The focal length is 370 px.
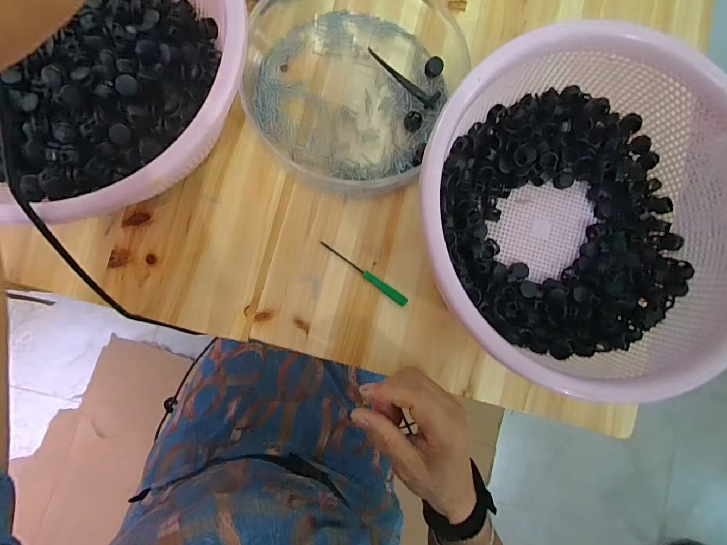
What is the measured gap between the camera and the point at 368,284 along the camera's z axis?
0.356 metres

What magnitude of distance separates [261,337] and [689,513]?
1.356 meters

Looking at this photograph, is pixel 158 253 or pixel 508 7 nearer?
pixel 158 253

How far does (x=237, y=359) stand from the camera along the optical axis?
0.580 meters

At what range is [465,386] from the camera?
0.354m

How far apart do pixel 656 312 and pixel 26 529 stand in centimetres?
143.2

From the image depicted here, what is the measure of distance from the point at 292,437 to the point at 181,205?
367 millimetres

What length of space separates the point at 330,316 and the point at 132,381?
3.200ft

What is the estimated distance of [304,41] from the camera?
0.373 metres

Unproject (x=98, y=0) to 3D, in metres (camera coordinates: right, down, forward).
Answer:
(-0.234, -0.241, 0.330)

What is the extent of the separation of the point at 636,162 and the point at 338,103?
29.4cm

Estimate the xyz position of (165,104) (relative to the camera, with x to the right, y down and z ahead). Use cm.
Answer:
(-16.3, -13.9, 30.9)

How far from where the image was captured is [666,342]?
0.990ft

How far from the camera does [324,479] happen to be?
1.528 feet

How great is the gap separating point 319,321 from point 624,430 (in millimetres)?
309

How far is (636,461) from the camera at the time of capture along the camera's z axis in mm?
1117

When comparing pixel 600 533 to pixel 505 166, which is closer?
pixel 505 166

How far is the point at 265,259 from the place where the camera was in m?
0.354

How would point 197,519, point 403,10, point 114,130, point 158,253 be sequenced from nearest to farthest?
point 197,519 < point 114,130 < point 158,253 < point 403,10

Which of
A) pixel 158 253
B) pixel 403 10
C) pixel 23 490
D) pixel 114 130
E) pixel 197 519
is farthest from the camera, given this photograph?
pixel 23 490

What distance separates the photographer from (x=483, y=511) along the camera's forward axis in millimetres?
304

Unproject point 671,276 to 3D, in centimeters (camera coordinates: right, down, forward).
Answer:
(27.3, 0.3, 33.2)

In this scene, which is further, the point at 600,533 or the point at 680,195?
the point at 600,533
